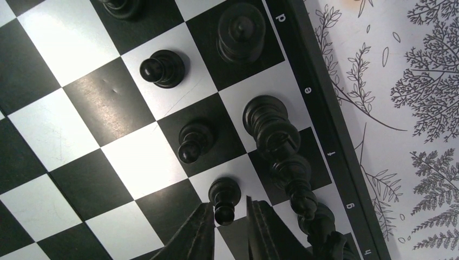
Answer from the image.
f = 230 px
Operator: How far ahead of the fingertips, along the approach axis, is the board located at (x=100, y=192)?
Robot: 0.8 inches along the approach axis.
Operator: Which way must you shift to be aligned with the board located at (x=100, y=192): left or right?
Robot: I'd say left.
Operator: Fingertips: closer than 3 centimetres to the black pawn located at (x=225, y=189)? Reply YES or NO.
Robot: YES.
